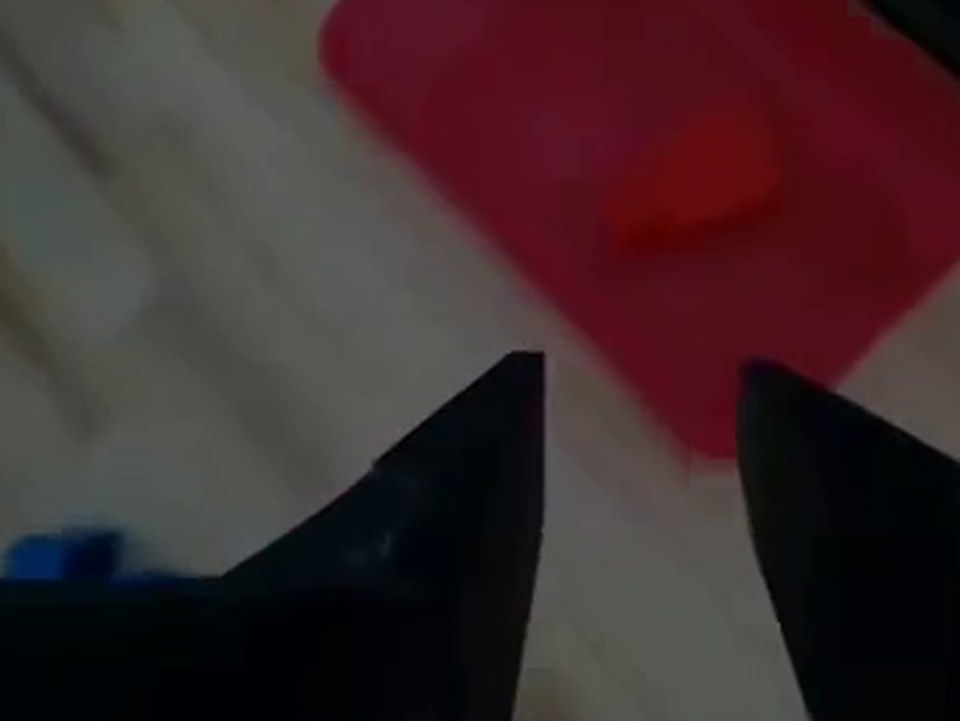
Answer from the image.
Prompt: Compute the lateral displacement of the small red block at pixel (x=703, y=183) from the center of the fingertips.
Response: 3.3 centimetres to the right.

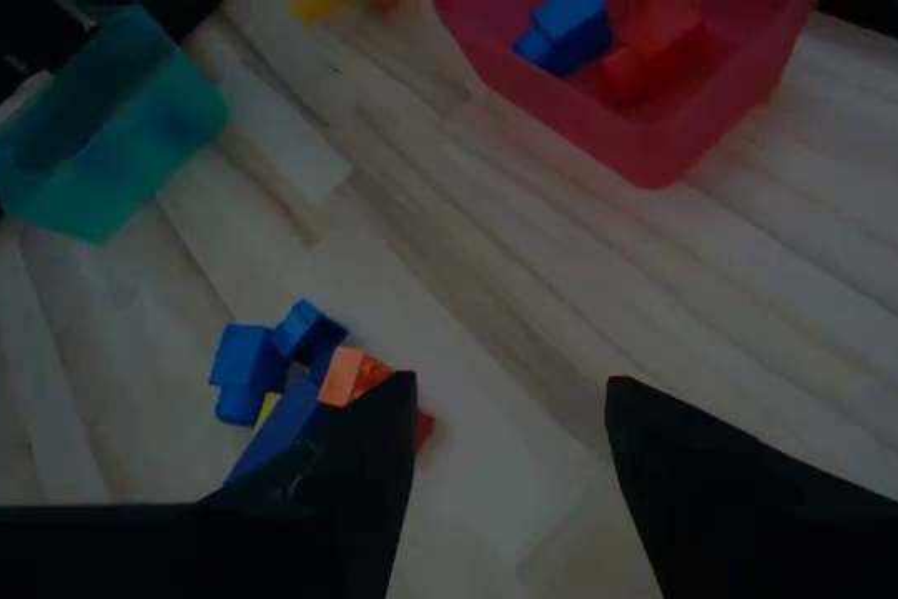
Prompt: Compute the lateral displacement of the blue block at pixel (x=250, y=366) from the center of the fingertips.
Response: 13.8 centimetres to the left.

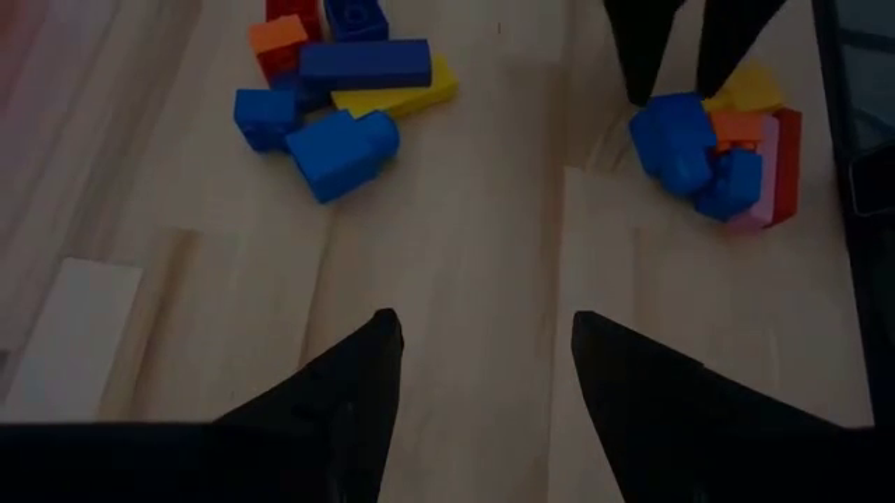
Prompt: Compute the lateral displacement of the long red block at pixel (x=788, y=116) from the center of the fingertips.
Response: 21.3 centimetres to the right.

